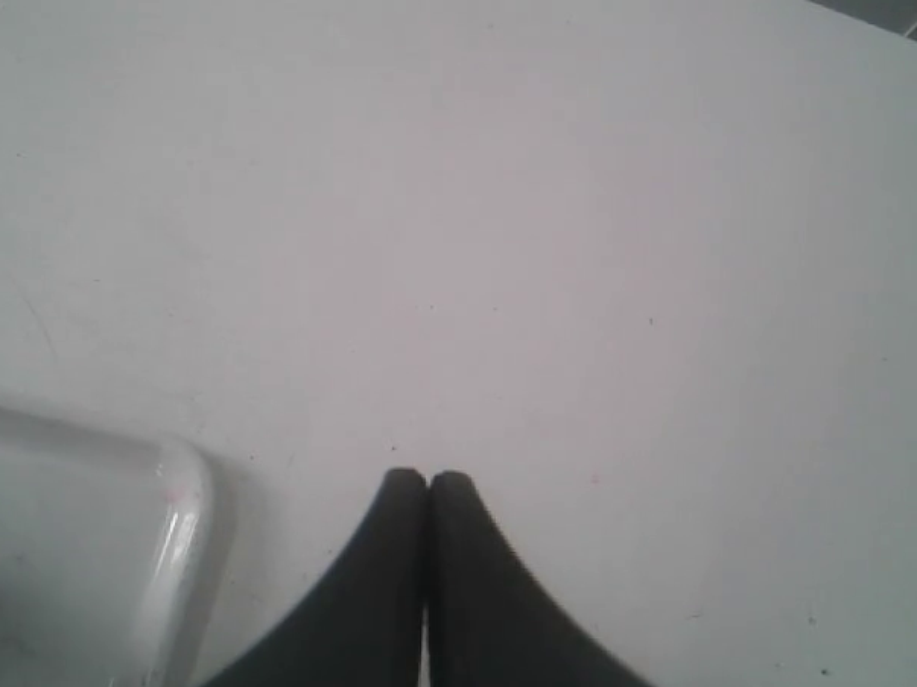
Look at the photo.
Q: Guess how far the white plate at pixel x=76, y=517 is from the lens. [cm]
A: 30 centimeters.
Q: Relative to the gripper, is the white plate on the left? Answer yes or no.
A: Yes.
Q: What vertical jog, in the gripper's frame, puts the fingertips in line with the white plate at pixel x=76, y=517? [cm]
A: 10 centimeters down.
